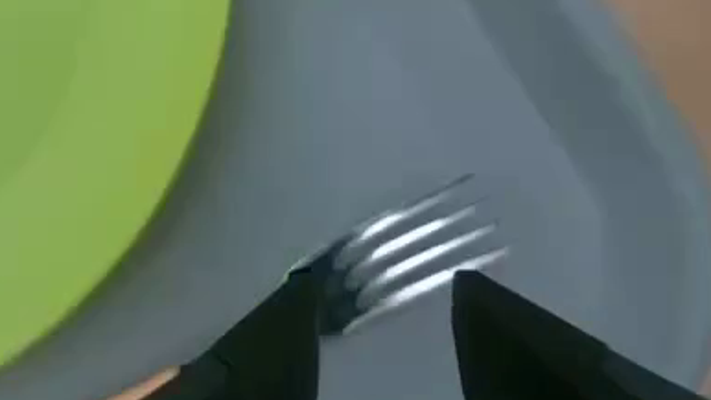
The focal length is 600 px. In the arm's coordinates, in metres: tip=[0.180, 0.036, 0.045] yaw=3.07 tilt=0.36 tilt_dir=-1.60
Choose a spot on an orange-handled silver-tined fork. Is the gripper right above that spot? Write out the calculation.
Orange-handled silver-tined fork: at (407, 257)
Going straight down, the gripper lands at: (382, 264)
Gap right in the picture ≈ 0.007 m
Gap up in the picture ≈ 0.001 m
Picture right, in the arm's axes = (cos(yaw), sin(yaw)) = (cos(3.07), sin(3.07)) = (-0.997, 0.072)
Picture up, in the arm's axes = (-sin(yaw), cos(yaw)) = (-0.072, -0.997)
Move = gap right × picture right + gap up × picture up = 0.007 × (-0.997, 0.072) + 0.001 × (-0.072, -0.997) = (-0.007, 0.000) m
New position = tip + move = (0.180, 0.036) + (-0.007, 0.000) = (0.173, 0.036) m
Length of the move = √((-0.007)² + 0.000²) = 0.007 m
Lined up (within 0.02 m)? 0.007 < 0.02, so yes
